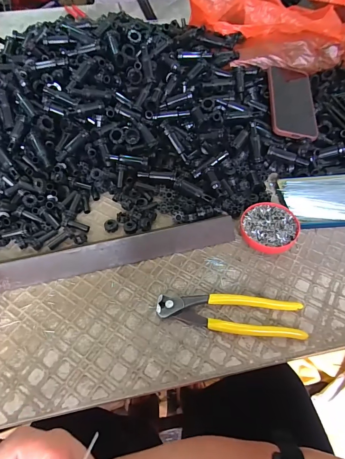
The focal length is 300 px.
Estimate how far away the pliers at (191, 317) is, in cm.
34.7
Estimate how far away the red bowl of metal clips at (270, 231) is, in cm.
41.4
